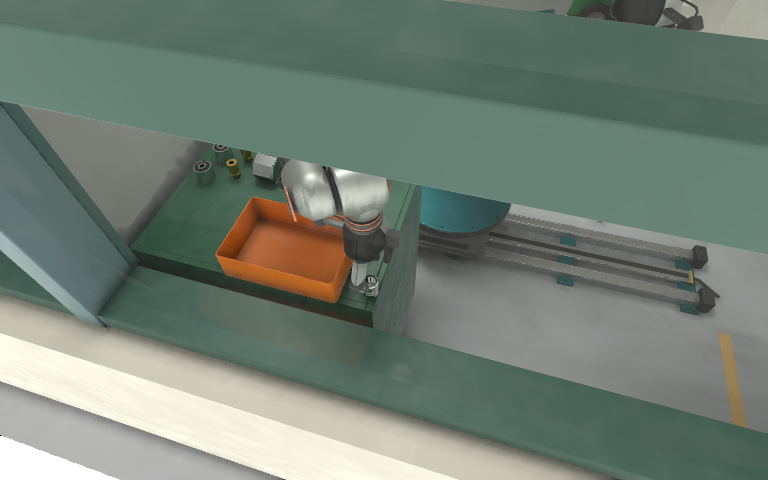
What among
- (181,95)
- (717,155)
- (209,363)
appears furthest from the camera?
(209,363)

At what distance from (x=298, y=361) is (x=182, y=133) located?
1.663 ft

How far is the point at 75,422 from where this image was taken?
1448mm

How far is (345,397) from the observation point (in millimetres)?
785

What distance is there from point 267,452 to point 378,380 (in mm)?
466

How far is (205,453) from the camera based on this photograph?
4.548 ft

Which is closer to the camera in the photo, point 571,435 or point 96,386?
point 571,435

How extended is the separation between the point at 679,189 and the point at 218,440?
1161mm

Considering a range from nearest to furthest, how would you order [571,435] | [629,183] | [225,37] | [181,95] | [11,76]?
[629,183] → [225,37] → [181,95] → [11,76] → [571,435]

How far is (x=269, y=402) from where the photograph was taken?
78.1cm

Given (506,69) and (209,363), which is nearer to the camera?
(506,69)

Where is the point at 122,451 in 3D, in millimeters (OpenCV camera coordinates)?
(-799, 646, 1393)

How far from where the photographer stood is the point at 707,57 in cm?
28.8

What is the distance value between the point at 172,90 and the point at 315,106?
0.113m

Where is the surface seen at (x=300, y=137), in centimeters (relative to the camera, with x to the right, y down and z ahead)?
(-6.0, -7.4, 33.0)

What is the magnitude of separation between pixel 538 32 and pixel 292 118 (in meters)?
0.178

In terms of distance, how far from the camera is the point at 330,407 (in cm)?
77.5

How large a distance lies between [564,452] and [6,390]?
1746 mm

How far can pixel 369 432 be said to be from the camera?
2.457 feet

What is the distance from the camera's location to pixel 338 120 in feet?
1.007

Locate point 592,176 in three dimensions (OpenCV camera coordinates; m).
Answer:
(0.129, -0.039, 0.282)

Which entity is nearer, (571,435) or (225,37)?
(225,37)

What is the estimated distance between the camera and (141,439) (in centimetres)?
141.4
